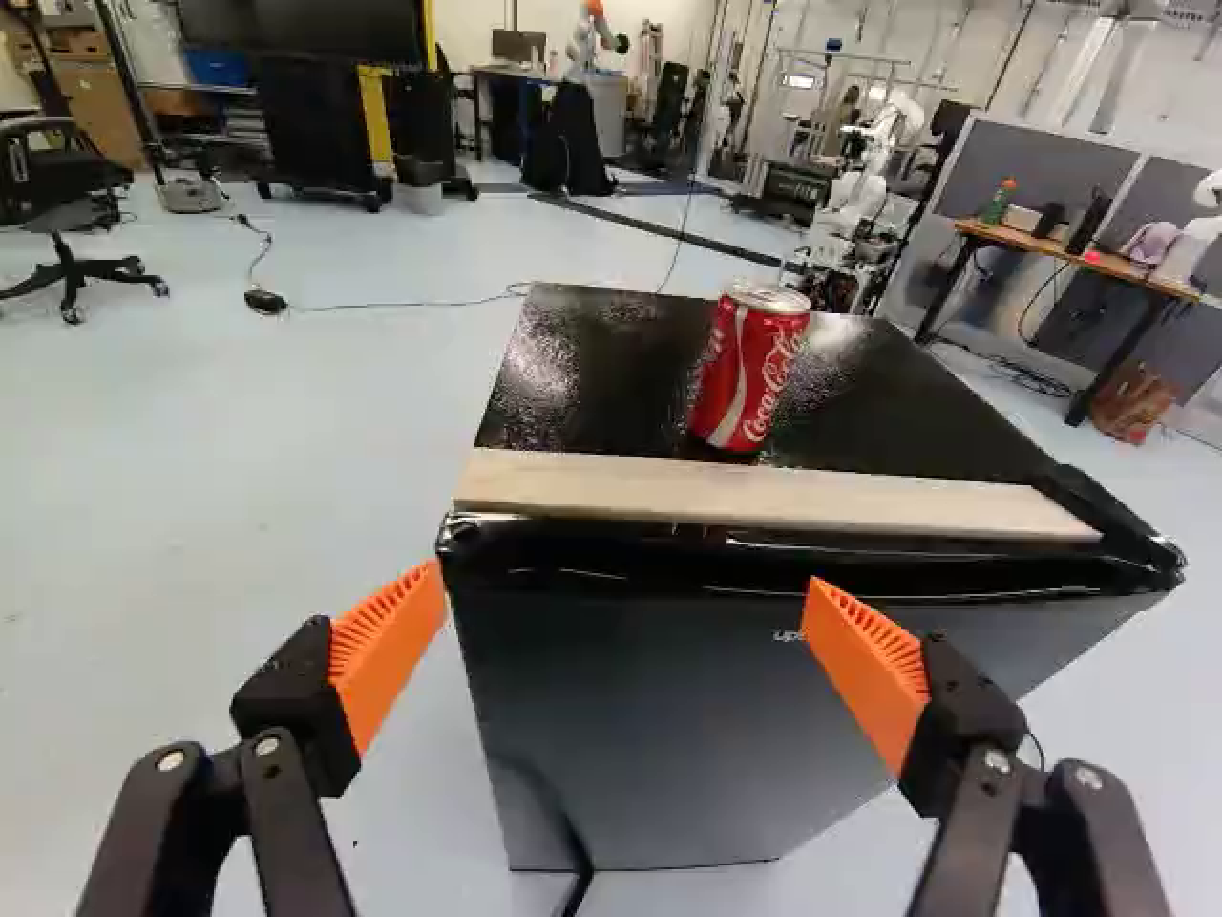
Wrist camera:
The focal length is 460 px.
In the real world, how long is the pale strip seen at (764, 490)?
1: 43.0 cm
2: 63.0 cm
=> 1: 43.0 cm
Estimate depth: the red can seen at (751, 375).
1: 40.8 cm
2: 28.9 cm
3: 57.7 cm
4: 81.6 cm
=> 2: 28.9 cm
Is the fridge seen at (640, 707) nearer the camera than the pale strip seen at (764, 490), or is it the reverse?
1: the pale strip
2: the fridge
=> 1: the pale strip
